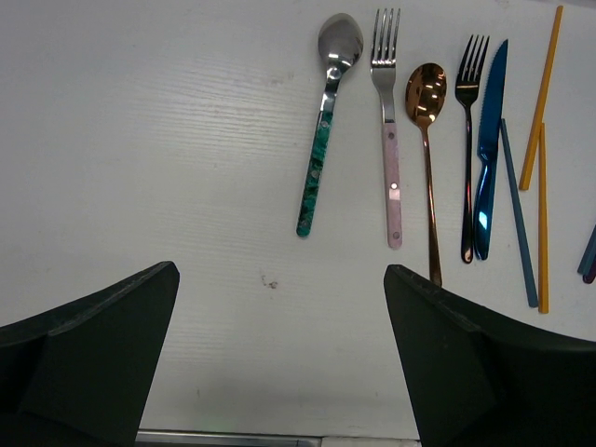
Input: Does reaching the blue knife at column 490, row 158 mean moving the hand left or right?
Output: It's right for the blue knife at column 490, row 158.
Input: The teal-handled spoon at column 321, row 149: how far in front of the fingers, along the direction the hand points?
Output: The teal-handled spoon at column 321, row 149 is 18.1 cm ahead.
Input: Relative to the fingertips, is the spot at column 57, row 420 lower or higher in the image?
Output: The spot at column 57, row 420 is lower in the image.
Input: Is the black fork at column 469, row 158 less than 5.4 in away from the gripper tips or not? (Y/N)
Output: N
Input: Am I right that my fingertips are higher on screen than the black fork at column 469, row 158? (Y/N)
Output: N.
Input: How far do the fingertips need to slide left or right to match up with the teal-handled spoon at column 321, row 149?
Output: Around 2.9 cm right.
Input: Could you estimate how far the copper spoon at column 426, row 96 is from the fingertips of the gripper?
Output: My estimate: 25.2 cm.
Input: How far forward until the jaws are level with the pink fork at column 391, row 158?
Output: Roughly 18.3 cm.
